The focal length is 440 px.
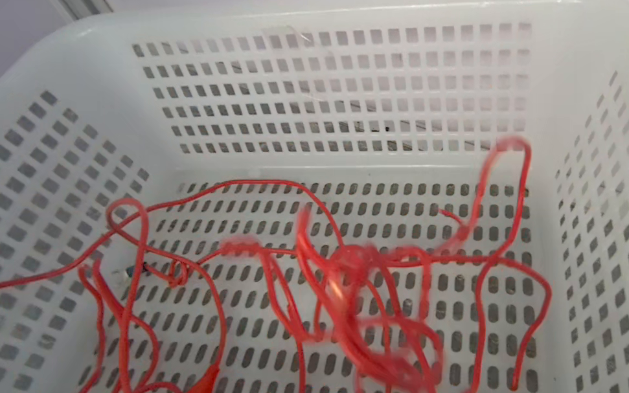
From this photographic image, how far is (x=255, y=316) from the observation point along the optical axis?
268mm

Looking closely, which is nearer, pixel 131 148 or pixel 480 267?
pixel 480 267

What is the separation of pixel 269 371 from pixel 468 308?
0.112m

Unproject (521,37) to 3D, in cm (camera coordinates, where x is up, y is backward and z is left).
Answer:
(8.2, -22.0, -11.3)

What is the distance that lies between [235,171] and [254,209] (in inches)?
1.56

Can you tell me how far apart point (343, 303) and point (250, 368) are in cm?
5.9

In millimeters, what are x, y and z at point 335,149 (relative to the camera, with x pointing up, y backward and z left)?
(30, -309, -17)

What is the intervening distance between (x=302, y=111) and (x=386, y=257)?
0.109 m

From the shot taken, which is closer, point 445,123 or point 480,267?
point 480,267

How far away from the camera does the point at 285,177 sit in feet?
1.069

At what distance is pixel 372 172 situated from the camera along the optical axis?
302mm

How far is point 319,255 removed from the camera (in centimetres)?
27.0

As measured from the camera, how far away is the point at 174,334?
279mm

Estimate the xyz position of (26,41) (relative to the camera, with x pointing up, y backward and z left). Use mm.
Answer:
(155, -548, 295)

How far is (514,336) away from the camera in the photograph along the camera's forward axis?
20.9cm

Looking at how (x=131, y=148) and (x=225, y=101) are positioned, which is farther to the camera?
(x=131, y=148)

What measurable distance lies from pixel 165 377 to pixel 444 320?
0.514 feet

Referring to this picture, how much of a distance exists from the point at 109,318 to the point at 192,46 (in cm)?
16.6

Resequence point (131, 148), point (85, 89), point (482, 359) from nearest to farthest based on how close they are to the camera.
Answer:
point (482, 359) < point (85, 89) < point (131, 148)

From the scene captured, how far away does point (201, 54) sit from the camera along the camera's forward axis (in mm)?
300

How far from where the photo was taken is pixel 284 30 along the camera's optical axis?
0.269m

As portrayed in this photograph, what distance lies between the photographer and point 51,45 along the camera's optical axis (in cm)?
31.1

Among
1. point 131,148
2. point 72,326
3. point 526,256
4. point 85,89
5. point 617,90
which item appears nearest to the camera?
point 617,90
